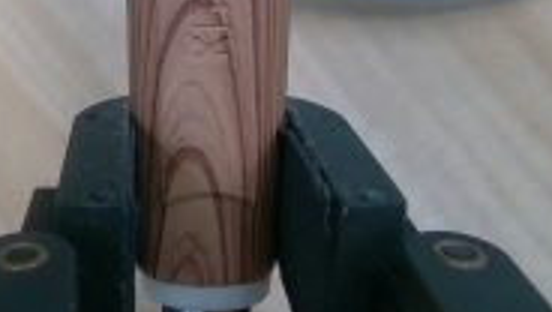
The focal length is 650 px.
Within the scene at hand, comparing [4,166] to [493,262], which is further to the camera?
[4,166]

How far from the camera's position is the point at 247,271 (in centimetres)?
9.6

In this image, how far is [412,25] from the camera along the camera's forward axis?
0.166 m

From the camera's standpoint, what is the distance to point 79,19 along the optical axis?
15.6 centimetres

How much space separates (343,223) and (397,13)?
0.325 feet

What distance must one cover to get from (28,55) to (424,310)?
0.119m

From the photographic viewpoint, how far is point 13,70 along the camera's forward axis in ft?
0.495

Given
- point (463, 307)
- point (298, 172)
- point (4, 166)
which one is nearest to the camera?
point (463, 307)

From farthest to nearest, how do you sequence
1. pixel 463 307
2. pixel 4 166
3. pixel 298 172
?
pixel 4 166
pixel 298 172
pixel 463 307

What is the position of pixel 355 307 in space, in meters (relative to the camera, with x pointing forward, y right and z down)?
(0.081, 0.009, 0.018)

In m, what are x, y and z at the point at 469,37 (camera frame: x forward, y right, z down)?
(0.167, 0.046, -0.029)

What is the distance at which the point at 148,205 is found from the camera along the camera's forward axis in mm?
94

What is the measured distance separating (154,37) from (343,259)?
0.129ft

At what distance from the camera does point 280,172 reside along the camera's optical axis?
0.098 m

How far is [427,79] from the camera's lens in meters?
0.164

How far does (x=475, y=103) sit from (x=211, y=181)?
9.2 cm

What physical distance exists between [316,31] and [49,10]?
67 millimetres

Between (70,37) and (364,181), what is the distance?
10.0 centimetres

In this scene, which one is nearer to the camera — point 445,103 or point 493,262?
point 493,262

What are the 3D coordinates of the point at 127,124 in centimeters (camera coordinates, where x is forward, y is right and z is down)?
(9.3, -2.2, -0.5)

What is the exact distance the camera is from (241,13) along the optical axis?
0.090 meters

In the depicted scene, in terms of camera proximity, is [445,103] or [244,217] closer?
[244,217]

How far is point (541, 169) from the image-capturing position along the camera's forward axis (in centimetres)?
16.2
